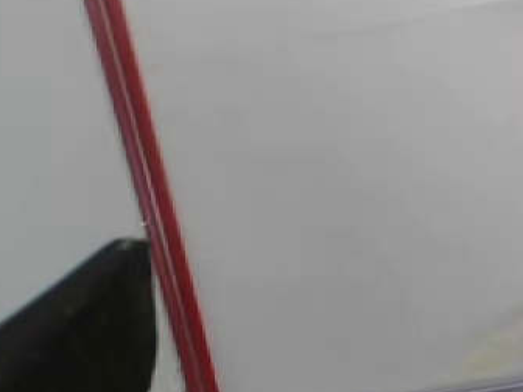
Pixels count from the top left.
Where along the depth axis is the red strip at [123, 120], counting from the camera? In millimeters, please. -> 245 millimeters
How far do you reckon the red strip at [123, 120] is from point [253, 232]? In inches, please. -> 2.1 inches
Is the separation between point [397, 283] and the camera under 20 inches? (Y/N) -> Y
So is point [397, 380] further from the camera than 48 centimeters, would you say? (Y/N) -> N
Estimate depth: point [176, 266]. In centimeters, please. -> 26.0 centimeters
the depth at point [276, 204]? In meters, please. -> 0.249 meters
